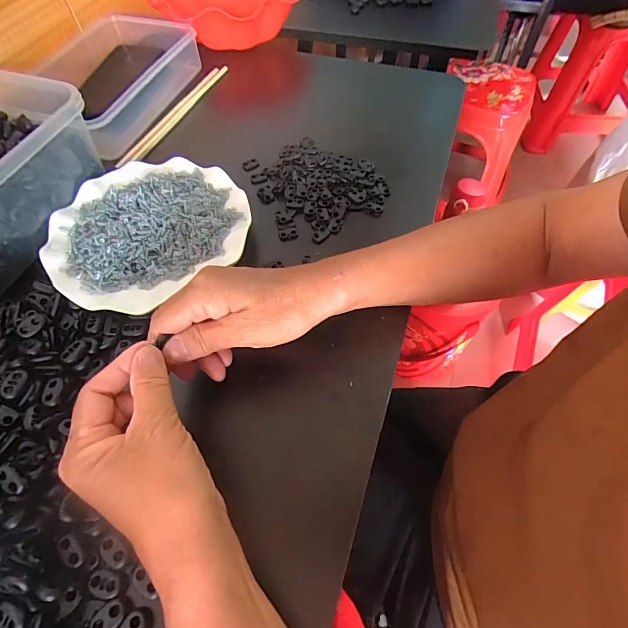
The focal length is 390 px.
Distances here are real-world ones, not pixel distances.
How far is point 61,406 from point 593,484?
35.0cm

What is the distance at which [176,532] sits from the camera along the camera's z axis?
18.8 centimetres

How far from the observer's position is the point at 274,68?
0.574 m

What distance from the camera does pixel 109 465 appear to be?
0.202 meters

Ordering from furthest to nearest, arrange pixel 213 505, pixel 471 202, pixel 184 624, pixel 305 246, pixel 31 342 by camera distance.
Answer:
pixel 471 202 → pixel 305 246 → pixel 31 342 → pixel 213 505 → pixel 184 624

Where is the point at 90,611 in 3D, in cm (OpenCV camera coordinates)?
(-13.0, 17.4, 22.7)

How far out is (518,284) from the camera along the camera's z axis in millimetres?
337

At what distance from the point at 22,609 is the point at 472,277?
36.4 centimetres

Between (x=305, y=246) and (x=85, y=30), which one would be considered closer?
(x=305, y=246)

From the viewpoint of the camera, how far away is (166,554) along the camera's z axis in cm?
18.4

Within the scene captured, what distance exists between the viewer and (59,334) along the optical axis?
315mm

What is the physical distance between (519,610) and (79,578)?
25.8cm

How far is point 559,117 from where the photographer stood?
5.061ft

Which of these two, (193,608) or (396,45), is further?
(396,45)

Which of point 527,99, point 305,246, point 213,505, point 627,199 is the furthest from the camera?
point 527,99

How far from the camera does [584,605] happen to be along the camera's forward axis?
19.4 cm

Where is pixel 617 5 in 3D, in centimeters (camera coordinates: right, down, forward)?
(89.9, -91.3, 115.3)

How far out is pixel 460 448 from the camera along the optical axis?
36.5 centimetres

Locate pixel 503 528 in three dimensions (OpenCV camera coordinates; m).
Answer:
(0.130, 0.148, 0.268)

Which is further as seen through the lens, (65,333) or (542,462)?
(65,333)

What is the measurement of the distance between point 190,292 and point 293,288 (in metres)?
0.066

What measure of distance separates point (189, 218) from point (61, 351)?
15.6cm

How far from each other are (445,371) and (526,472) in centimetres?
86.7
